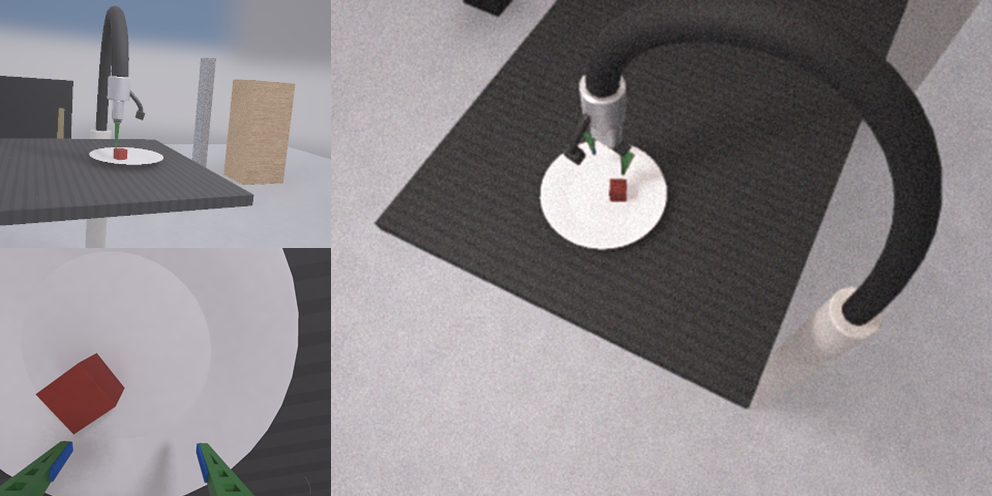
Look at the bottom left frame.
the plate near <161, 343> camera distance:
5 in
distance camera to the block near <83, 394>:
4 in
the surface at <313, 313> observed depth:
5 in
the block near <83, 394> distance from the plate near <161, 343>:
2 in
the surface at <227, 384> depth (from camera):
5 in
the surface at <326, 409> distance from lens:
6 in
